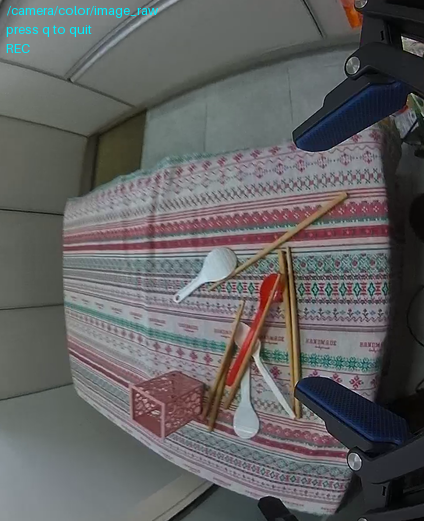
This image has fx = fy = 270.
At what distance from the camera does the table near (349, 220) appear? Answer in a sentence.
The camera is separated from the table near (349, 220) by 29.7 cm.
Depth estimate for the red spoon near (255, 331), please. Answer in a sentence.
From the viewpoint of this photo, the red spoon near (255, 331) is 35.4 cm away.
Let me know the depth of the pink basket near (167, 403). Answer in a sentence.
The image puts the pink basket near (167, 403) at a depth of 34.5 cm.
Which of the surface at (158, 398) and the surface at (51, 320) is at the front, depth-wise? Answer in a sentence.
Comparing how far the surface at (158, 398) and the surface at (51, 320) are from the camera, the nearer is the surface at (158, 398).
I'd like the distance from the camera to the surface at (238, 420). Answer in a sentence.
The distance from the camera to the surface at (238, 420) is 37.8 cm.
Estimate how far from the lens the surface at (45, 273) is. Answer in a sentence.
The distance from the camera to the surface at (45, 273) is 102.6 cm.
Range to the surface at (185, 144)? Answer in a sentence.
From the viewpoint of this photo, the surface at (185, 144) is 87.5 cm away.
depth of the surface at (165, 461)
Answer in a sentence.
From the lens, the surface at (165, 461) is about 66.8 cm away.
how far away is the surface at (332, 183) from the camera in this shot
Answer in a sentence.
The camera sees the surface at (332, 183) at a depth of 30.7 cm.
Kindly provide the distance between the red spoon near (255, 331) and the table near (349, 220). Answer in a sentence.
The direct distance between the red spoon near (255, 331) and the table near (349, 220) works out to 19.1 cm.
